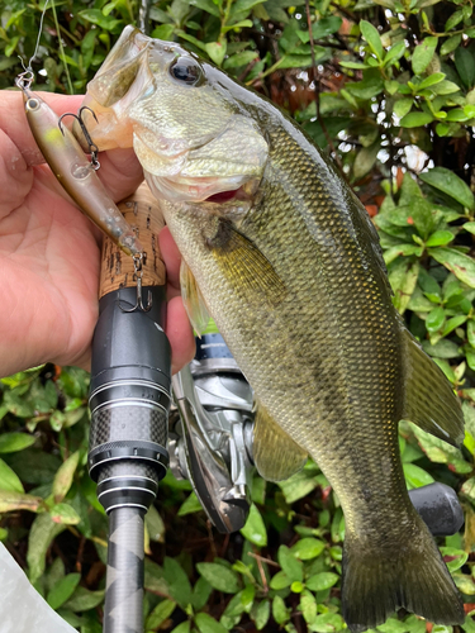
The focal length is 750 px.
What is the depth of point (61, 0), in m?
0.401
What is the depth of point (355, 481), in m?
0.311
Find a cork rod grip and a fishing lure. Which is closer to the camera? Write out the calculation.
Cork rod grip: pixel (147, 236), depth ≈ 32.0 cm
Fishing lure: pixel (75, 167), depth ≈ 28.3 cm
Depths: 28.3 < 32.0
Closer to the camera: fishing lure
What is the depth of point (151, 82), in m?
0.291
